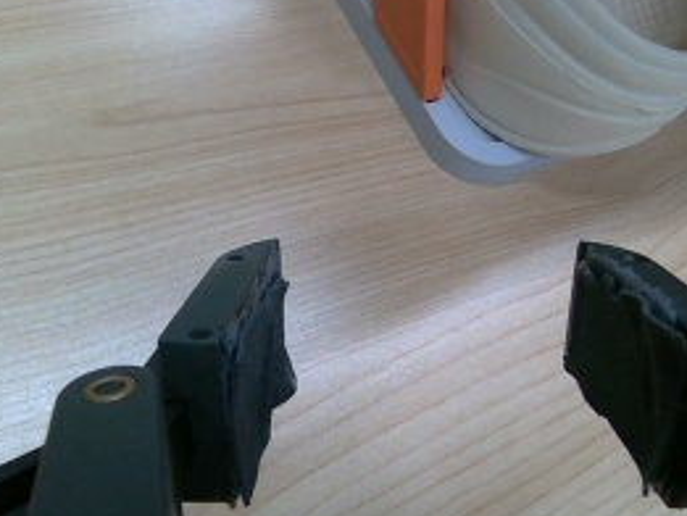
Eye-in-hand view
From the camera's point of view, is the beige slippers seen at (590, 53) more than 0.3m away? Format: JSON -> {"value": false}
What is the distance between the camera and the orange post seen at (411, 19) in m? Format: JSON -> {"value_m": 0.181}
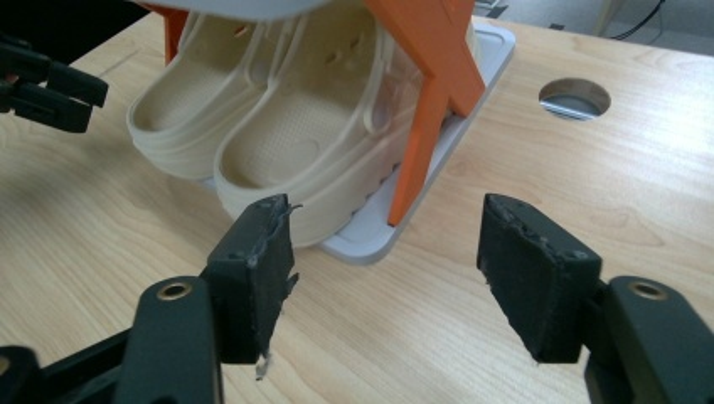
From the camera's point of view, is the orange support seen at (430, 93) more than 0.5m away? Format: JSON -> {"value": false}
What is the distance between the camera and the spot at pixel (221, 154) in m? Format: JSON -> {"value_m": 0.221}
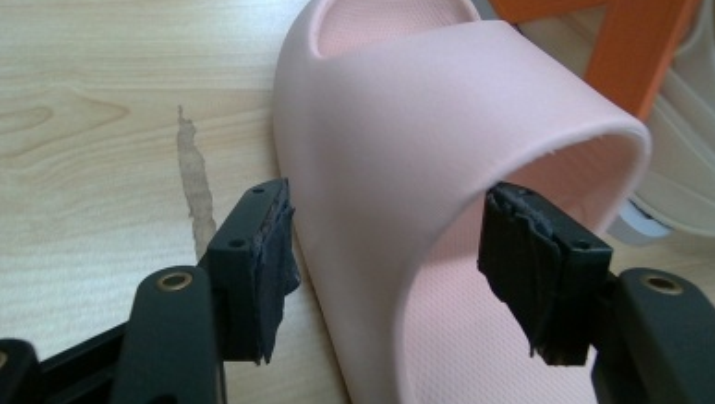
From the camera's point of view, is the spot at pixel (435, 262) more than 0.08m away? Format: JSON -> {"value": true}
What is the distance between the camera and the slipper seen at (436, 168) in m? Format: JSON -> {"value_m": 0.090}
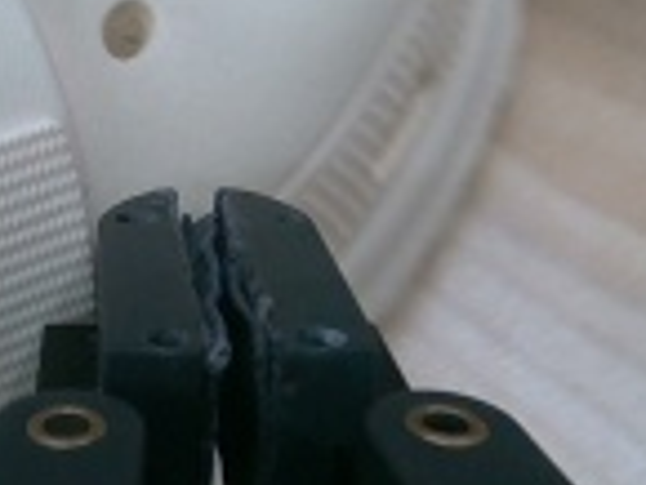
From the camera's point of view, is the spot at pixel (318, 162) more than 0.3m away? Format: JSON -> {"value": false}
What is the distance between the camera and the spot at pixel (2, 331) in m? Format: JSON -> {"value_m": 0.086}
